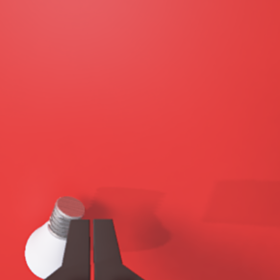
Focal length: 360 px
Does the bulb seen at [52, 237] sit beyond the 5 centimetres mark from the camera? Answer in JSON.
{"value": true}
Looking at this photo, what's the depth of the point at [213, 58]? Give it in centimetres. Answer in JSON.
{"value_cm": 12.3}
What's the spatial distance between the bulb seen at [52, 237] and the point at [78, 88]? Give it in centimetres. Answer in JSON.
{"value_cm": 5.7}
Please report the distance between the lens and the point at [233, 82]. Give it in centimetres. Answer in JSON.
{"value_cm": 12.8}
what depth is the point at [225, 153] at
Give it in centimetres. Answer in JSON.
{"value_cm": 14.4}
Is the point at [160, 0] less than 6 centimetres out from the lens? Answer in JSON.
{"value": false}
